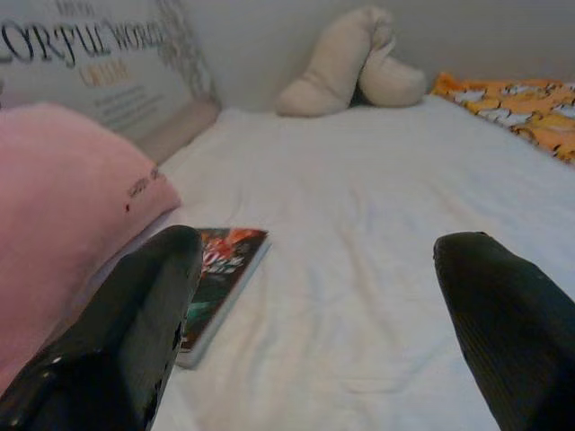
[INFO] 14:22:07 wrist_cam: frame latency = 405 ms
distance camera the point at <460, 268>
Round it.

approx. 3 inches

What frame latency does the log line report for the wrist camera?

The log line reports a frame latency of 405 ms.

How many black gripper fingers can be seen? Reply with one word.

Two

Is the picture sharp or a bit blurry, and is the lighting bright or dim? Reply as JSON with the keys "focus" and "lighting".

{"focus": "a bit blurry", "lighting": "dim"}

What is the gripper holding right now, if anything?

The gripper isn't holding anything; its fingers are open with a gap between them.

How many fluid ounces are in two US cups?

16 fluid ounces

